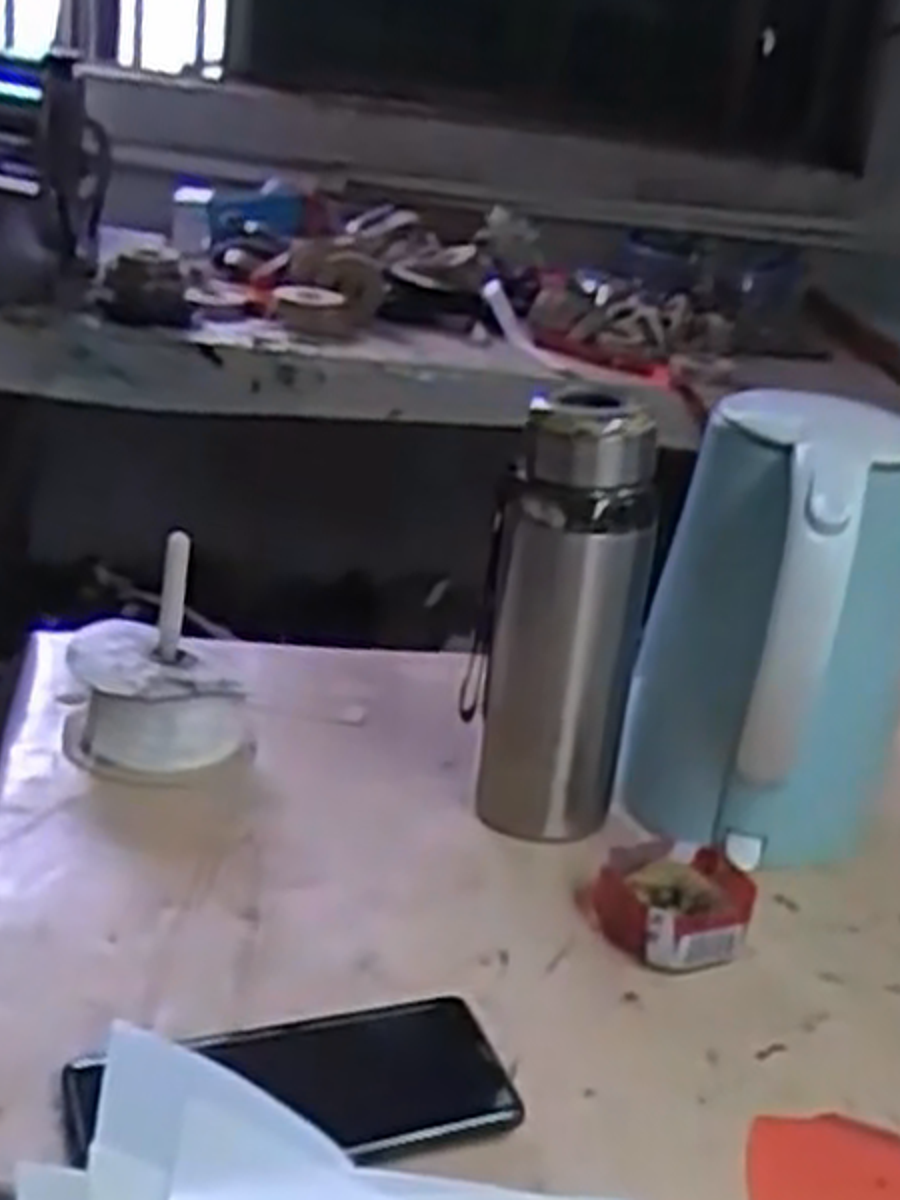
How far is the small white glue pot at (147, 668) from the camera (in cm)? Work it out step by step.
Edge pixels: (176, 529), (176, 774)
True size ≈ 13.2 cm
Size in the image = 774 - 529 = 245 px
Focal length ≈ 1470 px
Distance from the camera = focal length * true size / size in the image = 1470 * 13.2 / 245 = 79.2 cm
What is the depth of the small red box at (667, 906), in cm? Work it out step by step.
Edge pixels: (578, 893), (756, 893)
True size ≈ 8.5 cm
Size in the image = 756 - 578 = 178 px
Distance from the camera = focal length * true size / size in the image = 1470 * 8.5 / 178 = 70.2 cm
